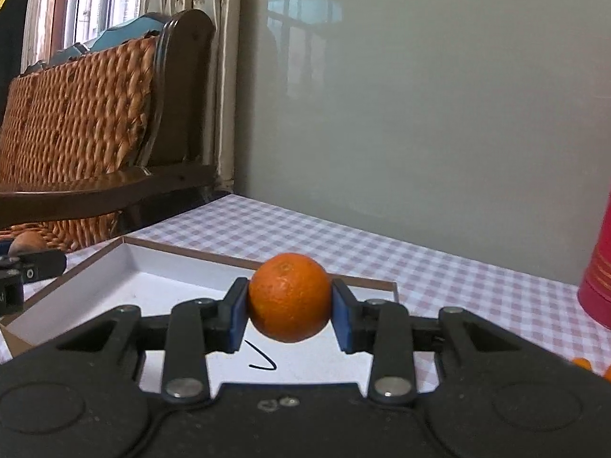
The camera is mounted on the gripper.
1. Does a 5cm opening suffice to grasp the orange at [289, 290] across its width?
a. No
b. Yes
b. Yes
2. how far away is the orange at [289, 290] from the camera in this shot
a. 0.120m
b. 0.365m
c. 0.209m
a. 0.120m
